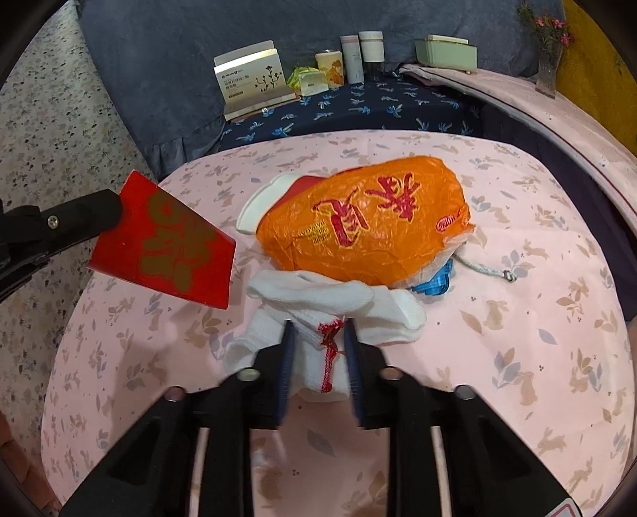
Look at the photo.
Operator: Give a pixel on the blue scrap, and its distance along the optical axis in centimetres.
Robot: (433, 284), 14 centimetres
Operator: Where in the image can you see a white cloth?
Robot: (318, 302)
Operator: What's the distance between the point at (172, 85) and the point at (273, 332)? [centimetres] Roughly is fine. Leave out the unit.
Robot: 85
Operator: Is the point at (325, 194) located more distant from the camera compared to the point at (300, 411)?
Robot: yes
